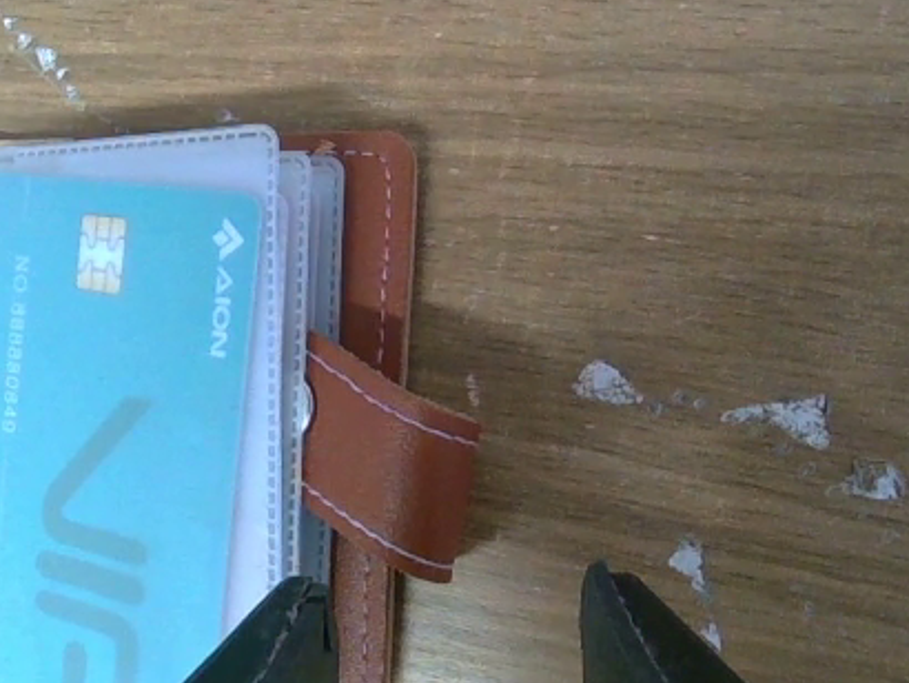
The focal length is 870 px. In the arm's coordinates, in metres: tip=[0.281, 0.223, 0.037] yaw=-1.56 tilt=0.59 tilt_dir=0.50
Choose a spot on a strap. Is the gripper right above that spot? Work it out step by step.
Strap: pixel (391, 457)
Going straight down, the gripper lands at: (517, 573)
Gap right in the picture ≈ -0.013 m
Gap up in the picture ≈ 0.017 m
Picture right, in the arm's axes = (cos(yaw), sin(yaw)) = (cos(-1.56), sin(-1.56)) = (0.011, -1.000)
Picture up, in the arm's axes = (-sin(yaw), cos(yaw)) = (1.000, 0.011)
Move = gap right * picture right + gap up * picture up = -0.013 * (0.011, -1.000) + 0.017 * (1.000, 0.011) = (0.017, 0.013) m
Target = tip + move = (0.281, 0.223) + (0.017, 0.013) = (0.298, 0.236) m
Distance to move = sqrt(0.017^2 + 0.013^2) = 0.021 m
Lined up (within 0.02 m)? 0.021 >= 0.02, so no
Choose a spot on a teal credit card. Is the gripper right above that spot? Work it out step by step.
Teal credit card: pixel (109, 291)
Going straight down, the gripper lands at: (517, 573)
Gap right in the picture ≈ -0.055 m
Gap up in the picture ≈ 0.040 m
Picture right, in the arm's axes = (cos(yaw), sin(yaw)) = (cos(-1.56), sin(-1.56)) = (0.011, -1.000)
Picture up, in the arm's axes = (-sin(yaw), cos(yaw)) = (1.000, 0.011)
Move = gap right * picture right + gap up * picture up = -0.055 * (0.011, -1.000) + 0.040 * (1.000, 0.011) = (0.039, 0.055) m
Target = tip + move = (0.281, 0.223) + (0.039, 0.055) = (0.320, 0.278) m
Distance to move = sqrt(0.039^2 + 0.055^2) = 0.067 m
Lined up (within 0.02 m)? 0.067 >= 0.02, so no
